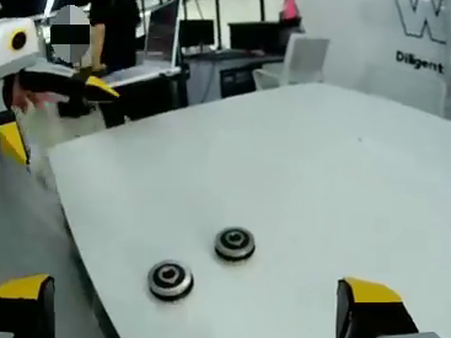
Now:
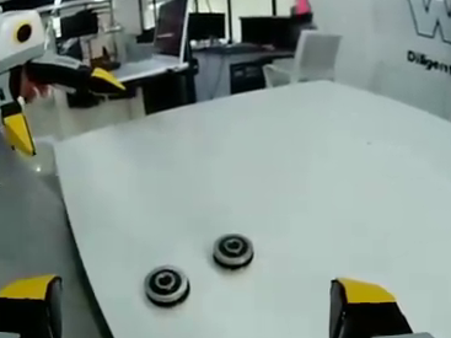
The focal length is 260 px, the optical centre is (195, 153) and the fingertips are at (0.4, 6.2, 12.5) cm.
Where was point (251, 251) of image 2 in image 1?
[252, 243]
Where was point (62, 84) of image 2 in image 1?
[55, 92]
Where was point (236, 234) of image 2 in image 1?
[237, 227]
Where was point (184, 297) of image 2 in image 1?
[188, 291]
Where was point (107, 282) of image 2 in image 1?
[109, 277]
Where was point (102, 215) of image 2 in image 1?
[101, 214]
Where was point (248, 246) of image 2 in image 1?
[250, 238]
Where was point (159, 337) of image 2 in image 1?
[163, 331]
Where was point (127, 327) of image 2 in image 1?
[131, 322]
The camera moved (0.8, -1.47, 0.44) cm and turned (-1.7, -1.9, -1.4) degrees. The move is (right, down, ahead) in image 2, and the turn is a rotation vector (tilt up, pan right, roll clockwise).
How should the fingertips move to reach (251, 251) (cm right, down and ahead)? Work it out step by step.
In image 1: (252, 243)
Lens distortion: too large to triangulate
Depth: about 25.5 cm
Right of the camera: about 5.8 cm
Down from the camera: about 10.2 cm
Offset = (right, down, depth) - fingertips = (5.8, 10.2, 25.5) - (0.4, 6.2, 12.5) = (5.4, 4.0, 13.0) cm
Between the fingers? no
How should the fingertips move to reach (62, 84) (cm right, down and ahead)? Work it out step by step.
In image 1: (55, 92)
Lens distortion: too large to triangulate
Depth: about 27.9 cm
Right of the camera: about -16.2 cm
Down from the camera: about -8.5 cm
Offset = (right, down, depth) - fingertips = (-16.2, -8.5, 27.9) - (0.4, 6.2, 12.5) = (-16.6, -14.7, 15.4) cm
Between the fingers? no
